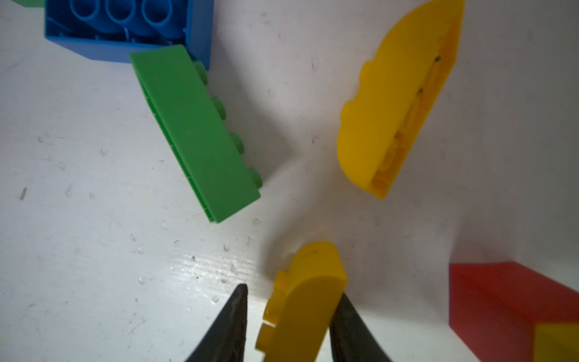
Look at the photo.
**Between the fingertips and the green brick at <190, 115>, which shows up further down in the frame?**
In the frame, the fingertips appear further down.

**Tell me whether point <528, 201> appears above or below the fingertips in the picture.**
In the picture, point <528, 201> is above the fingertips.

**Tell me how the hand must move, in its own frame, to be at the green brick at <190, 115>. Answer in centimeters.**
Left 4 centimeters / up 7 centimeters / forward 1 centimeter.

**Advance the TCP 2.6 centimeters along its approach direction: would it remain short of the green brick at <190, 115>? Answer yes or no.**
No.

